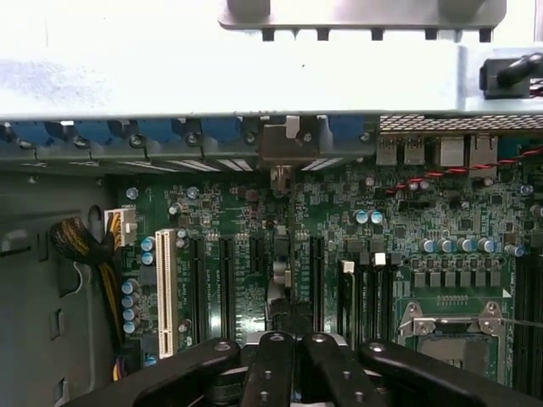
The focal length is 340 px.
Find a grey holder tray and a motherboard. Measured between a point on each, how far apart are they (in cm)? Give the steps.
Grey holder tray: at (240, 14), depth ≈ 23.3 cm
Motherboard: at (361, 258), depth ≈ 21.1 cm
Difference in the image plane ≈ 18.5 cm
Depth difference = 23.3 − 21.1 = 2.2 cm
Total distance = √(difference in the image plane² + depth difference²) = √(18.5² + 2.2²) = 18.6 cm
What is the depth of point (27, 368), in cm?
15.2
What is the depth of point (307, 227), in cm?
22.7
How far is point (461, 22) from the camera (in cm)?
23.5
